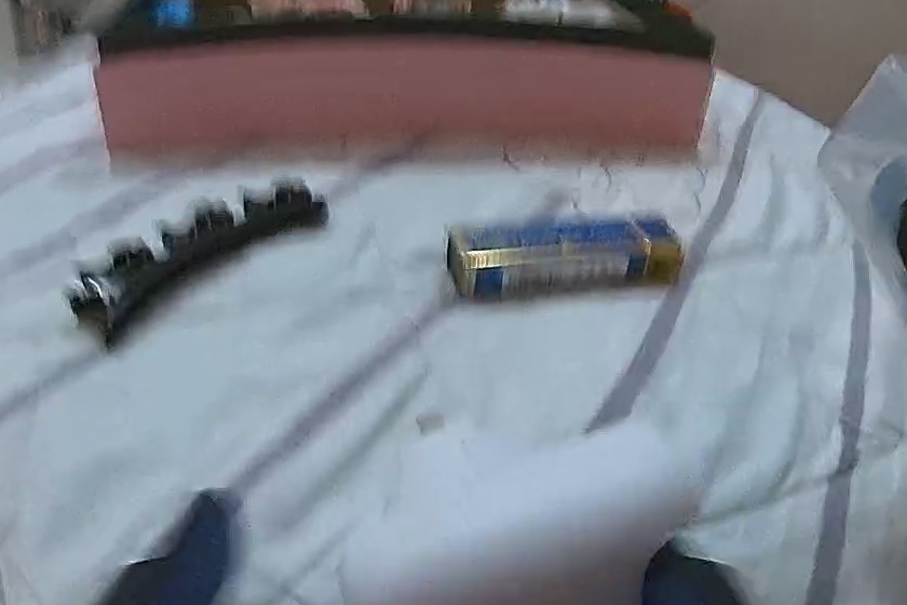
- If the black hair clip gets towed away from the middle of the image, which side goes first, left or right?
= left
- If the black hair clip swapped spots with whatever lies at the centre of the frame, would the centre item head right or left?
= left
